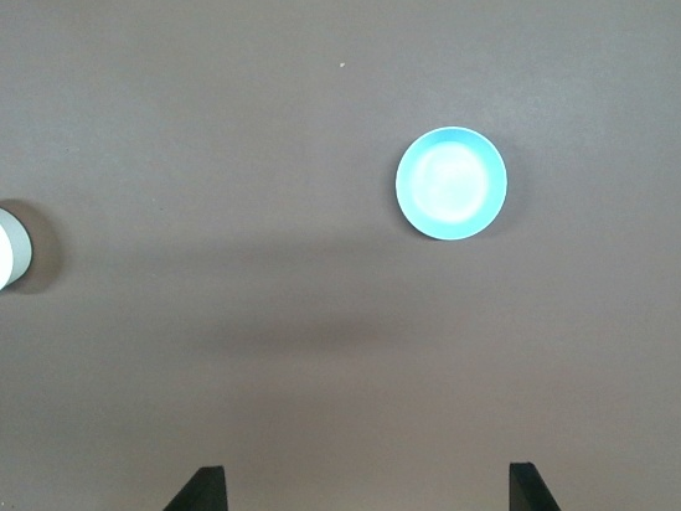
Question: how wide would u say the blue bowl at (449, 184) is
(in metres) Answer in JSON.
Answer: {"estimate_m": 0.125}

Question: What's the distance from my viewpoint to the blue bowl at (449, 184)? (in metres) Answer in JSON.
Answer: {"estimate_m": 0.555}

